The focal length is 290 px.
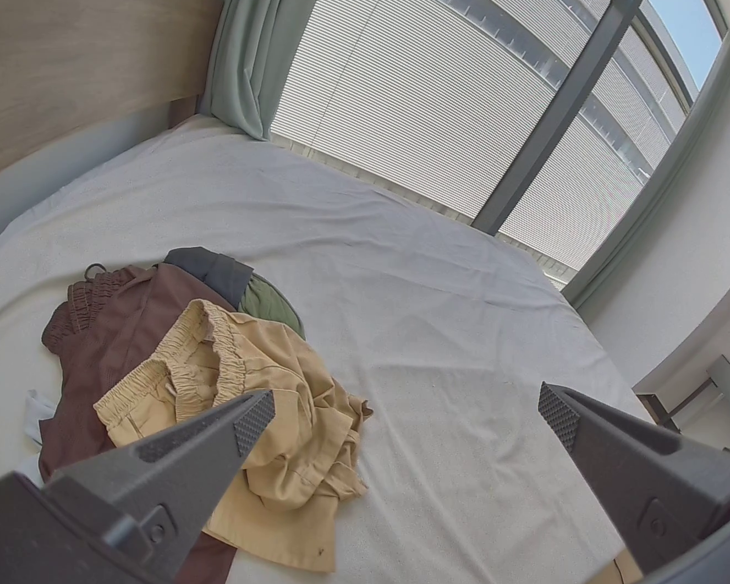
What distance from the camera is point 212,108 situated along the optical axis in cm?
93.7

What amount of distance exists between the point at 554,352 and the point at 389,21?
1.454 meters

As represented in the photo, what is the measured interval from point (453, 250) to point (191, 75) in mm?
1220

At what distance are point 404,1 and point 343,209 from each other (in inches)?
37.70

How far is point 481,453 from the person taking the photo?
461 mm

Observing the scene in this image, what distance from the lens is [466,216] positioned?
158.6 cm

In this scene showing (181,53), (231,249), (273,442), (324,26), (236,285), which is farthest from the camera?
(324,26)

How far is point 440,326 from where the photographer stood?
0.684 m

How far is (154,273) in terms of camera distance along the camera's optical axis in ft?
1.226

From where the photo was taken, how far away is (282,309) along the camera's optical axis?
481 mm

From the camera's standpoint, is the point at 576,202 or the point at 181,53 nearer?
the point at 181,53

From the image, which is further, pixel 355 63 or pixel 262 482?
pixel 355 63

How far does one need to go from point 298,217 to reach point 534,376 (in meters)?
0.777

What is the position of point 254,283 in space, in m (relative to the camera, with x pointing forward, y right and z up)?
(0.491, -0.194, 0.011)

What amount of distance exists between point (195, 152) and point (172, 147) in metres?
0.073

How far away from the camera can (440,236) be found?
1144 millimetres

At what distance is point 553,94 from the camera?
110.8 centimetres

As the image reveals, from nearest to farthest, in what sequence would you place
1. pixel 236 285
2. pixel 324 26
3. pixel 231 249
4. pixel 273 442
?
pixel 273 442, pixel 236 285, pixel 231 249, pixel 324 26

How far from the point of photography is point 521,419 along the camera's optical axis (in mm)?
550

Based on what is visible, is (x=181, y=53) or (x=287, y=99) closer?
(x=181, y=53)

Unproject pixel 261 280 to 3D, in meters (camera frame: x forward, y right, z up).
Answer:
(0.518, -0.192, 0.018)

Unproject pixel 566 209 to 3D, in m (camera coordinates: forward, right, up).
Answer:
(1.471, 1.268, 0.488)

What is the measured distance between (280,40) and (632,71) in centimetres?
191.9
